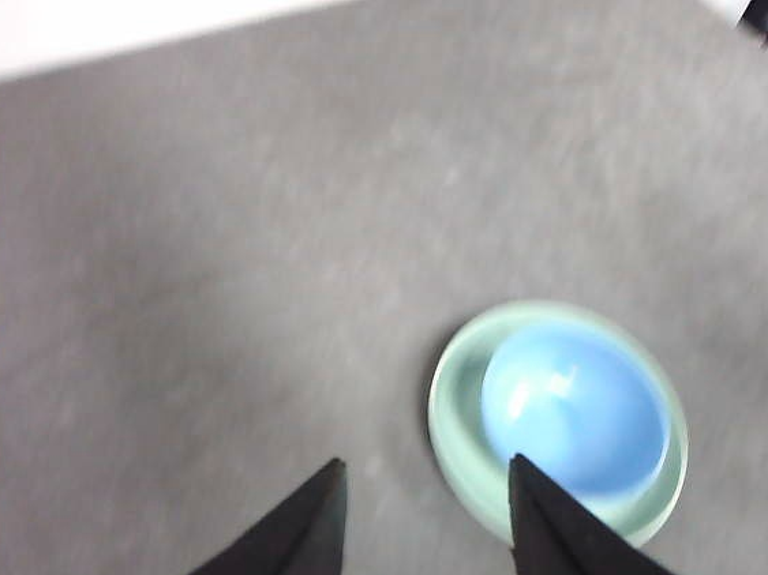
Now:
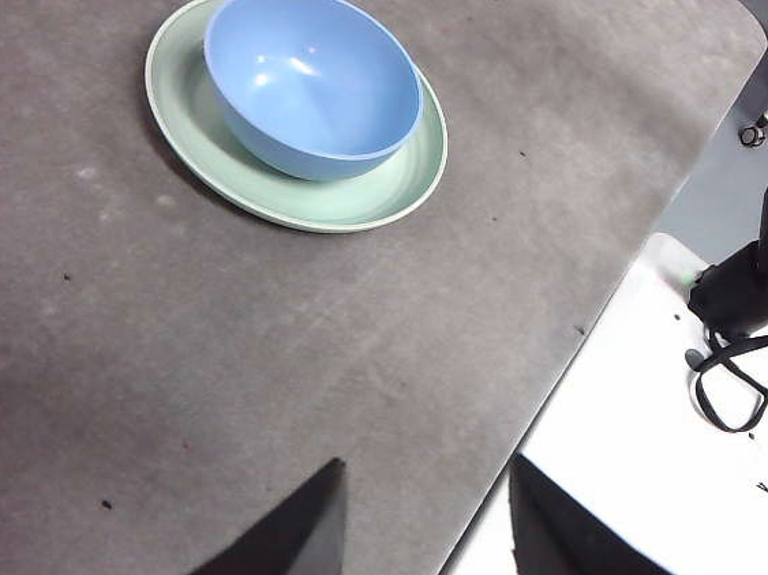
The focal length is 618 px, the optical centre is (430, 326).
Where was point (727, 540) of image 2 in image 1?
out of view
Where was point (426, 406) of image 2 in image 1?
out of view
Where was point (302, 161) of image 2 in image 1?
hidden
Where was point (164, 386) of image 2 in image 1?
out of view
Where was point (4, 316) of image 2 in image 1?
out of view
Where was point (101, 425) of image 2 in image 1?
out of view
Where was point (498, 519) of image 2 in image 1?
out of view
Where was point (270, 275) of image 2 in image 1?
out of view
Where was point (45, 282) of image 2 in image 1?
hidden
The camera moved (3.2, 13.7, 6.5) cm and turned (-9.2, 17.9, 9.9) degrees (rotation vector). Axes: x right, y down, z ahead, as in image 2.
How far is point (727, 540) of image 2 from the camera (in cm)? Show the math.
Same point in image 1: out of view, so can't triangulate
Depth by eye: about 42.6 cm
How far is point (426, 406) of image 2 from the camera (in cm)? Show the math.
Same point in image 1: out of view, so can't triangulate
Depth by eye: about 38.1 cm
